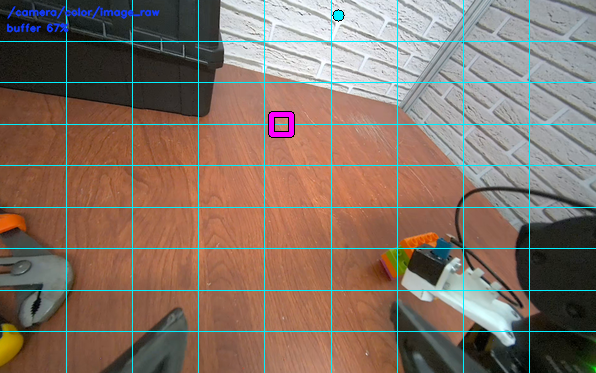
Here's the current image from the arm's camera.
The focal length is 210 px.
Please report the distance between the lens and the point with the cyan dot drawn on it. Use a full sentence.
The distance between the lens and the point with the cyan dot drawn on it is 57.5 cm.
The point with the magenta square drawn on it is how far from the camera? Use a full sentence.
The point with the magenta square drawn on it is at a depth of 45.6 cm.
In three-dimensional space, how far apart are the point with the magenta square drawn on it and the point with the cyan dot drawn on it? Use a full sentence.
A string stretched from the point with the magenta square drawn on it to the point with the cyan dot drawn on it would measure 34.9 cm.
